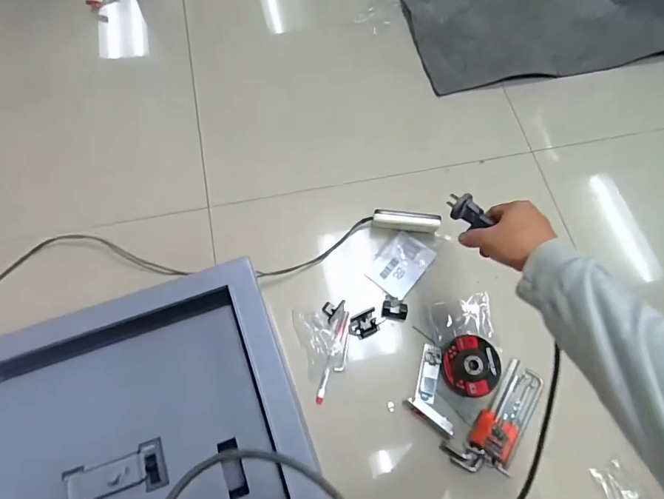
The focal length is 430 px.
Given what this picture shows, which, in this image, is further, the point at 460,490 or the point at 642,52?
the point at 642,52

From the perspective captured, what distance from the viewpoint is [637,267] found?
5.098 feet

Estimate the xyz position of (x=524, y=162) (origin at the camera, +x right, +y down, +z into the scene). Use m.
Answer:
(0.351, -0.158, 0.787)

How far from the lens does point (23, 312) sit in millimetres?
726

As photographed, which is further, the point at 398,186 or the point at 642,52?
the point at 642,52

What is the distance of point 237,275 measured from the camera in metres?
0.544

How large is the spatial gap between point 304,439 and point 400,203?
415 millimetres

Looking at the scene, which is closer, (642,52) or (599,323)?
(599,323)

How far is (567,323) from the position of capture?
36.2cm

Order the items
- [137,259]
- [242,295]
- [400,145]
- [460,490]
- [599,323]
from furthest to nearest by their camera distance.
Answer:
[400,145] → [137,259] → [460,490] → [242,295] → [599,323]

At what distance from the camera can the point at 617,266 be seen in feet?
5.305

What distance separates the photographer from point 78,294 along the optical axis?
79.1cm

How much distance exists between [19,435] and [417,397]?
1.656 feet

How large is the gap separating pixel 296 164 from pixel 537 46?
566mm

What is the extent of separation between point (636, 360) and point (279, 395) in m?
0.345

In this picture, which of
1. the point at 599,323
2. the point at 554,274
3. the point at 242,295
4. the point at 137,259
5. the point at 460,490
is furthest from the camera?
the point at 137,259

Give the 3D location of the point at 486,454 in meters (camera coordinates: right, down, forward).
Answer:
(0.217, 0.287, 0.606)

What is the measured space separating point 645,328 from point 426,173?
0.496m

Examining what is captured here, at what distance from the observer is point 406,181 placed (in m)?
0.759

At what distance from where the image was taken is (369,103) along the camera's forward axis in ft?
2.646

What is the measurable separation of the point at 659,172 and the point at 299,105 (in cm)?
121.4

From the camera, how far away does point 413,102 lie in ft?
2.699

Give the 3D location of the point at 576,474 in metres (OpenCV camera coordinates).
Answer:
(0.346, 0.319, 0.611)
